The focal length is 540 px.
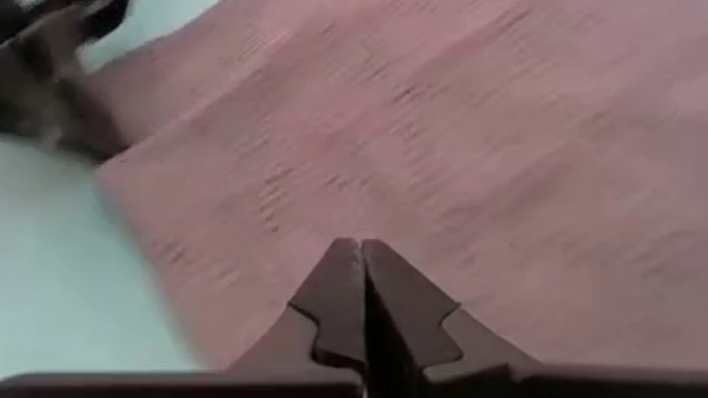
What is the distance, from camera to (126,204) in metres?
0.249

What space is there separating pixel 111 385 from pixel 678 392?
3.7cm

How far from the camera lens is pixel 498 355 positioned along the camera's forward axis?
0.064 meters

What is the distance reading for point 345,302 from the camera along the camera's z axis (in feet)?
0.251

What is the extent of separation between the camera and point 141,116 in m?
0.283

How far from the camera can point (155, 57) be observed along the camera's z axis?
316 millimetres

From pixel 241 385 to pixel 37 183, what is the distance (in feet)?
0.985

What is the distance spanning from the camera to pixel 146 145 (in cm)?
26.9

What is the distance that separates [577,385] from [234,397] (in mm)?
22

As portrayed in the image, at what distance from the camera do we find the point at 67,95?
249 millimetres

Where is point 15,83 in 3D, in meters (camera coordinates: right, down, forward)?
(-0.155, -0.053, 0.229)

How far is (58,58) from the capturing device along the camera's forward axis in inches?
9.77

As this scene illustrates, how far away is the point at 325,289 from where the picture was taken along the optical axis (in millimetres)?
81

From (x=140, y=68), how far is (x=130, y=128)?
5.4 cm

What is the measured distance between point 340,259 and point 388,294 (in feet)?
0.054

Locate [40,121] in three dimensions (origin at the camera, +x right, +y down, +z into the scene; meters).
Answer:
(-0.150, -0.037, 0.242)

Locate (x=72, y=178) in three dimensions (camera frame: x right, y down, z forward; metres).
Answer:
(-0.154, -0.011, 0.278)
